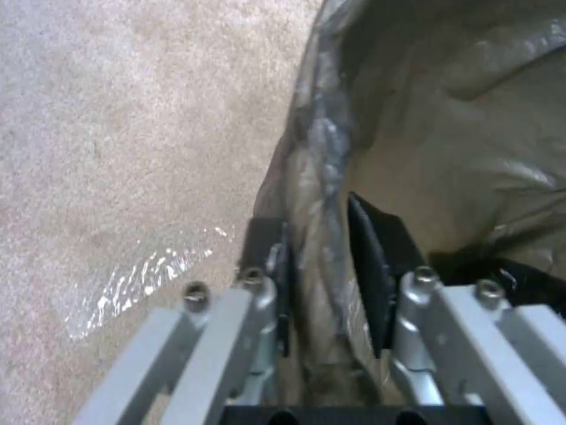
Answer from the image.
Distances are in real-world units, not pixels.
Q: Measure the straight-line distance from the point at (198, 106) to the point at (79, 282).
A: About 19.0 centimeters.
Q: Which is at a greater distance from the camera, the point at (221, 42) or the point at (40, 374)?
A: The point at (221, 42).
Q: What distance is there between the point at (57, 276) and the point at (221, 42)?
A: About 27.7 centimeters.
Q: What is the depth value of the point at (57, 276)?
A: About 27.3 centimeters.
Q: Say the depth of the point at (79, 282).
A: About 27.4 centimeters.
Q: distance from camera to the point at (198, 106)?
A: About 35.3 centimeters.
